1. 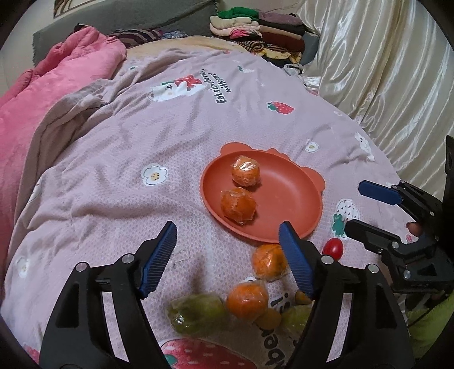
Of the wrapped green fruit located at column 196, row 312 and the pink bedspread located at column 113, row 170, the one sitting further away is the pink bedspread.
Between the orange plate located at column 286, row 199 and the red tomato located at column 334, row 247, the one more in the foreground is the red tomato.
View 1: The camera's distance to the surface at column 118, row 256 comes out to six inches.
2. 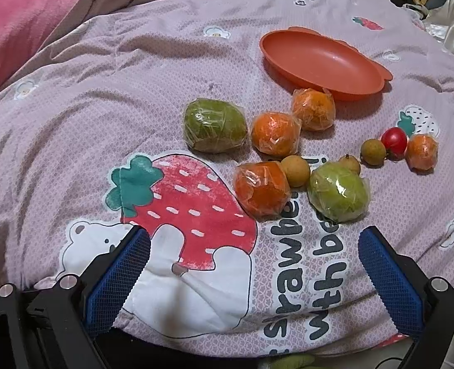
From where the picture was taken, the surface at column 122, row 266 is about four inches away.
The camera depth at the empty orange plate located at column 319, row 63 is eleven inches.
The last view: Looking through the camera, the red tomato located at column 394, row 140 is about eight inches away.
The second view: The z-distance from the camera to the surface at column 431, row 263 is seven inches.
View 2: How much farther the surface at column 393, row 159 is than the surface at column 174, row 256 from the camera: two inches.
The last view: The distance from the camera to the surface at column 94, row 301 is three inches.
